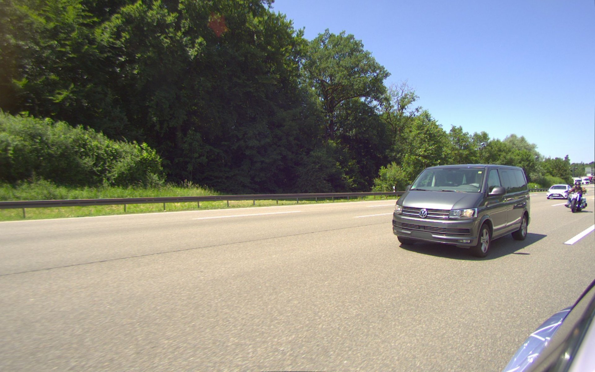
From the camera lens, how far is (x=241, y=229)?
9611 mm

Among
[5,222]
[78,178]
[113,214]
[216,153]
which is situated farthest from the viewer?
[216,153]

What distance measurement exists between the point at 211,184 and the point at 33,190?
1744 centimetres

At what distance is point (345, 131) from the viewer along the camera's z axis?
174ft

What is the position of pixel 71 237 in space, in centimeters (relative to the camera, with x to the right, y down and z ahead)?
(-605, 144, 839)

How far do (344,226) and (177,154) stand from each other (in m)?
26.0

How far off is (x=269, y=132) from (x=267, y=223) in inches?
975

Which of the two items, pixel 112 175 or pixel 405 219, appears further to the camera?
pixel 112 175

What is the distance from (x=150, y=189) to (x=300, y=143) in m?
23.0

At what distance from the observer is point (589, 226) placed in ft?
35.0

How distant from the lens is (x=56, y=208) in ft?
52.9

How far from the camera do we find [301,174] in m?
36.8

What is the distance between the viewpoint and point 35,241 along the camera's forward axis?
770 centimetres

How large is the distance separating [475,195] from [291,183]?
33.6m

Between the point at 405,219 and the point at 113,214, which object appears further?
the point at 113,214

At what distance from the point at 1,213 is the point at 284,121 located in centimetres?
2506

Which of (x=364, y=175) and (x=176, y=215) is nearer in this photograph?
(x=176, y=215)

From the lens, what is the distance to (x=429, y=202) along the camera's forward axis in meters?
6.62

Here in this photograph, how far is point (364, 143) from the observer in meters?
54.3

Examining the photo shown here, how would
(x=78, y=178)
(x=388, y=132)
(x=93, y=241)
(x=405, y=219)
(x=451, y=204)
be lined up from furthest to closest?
(x=388, y=132)
(x=78, y=178)
(x=93, y=241)
(x=405, y=219)
(x=451, y=204)

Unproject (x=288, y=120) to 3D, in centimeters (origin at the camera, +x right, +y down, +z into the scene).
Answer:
(-57, -731, 3774)

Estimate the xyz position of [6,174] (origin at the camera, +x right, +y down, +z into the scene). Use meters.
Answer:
(-15.83, -0.42, 16.96)

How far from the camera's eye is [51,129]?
18611 mm
